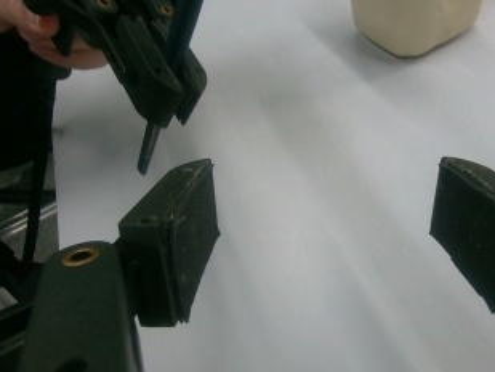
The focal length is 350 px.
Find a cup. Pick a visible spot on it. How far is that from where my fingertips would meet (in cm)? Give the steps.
Where the fingertips would meet: pixel (328, 212), depth ≈ 11.2 cm
Cup: pixel (415, 24), depth ≈ 24.7 cm
Ahead = object depth - fingertip depth = 24.7 - 11.2 = 13.5 cm
Right of the fingertips ≈ 7.3 cm
Down from the fingertips ≈ -12.5 cm
Distance = √(ahead² + right² + down²) = √(13.5² + 7.3² + (-12.5)²) = 19.8 cm
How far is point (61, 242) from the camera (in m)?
0.240
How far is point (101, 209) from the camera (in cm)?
25.0
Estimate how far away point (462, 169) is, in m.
0.093
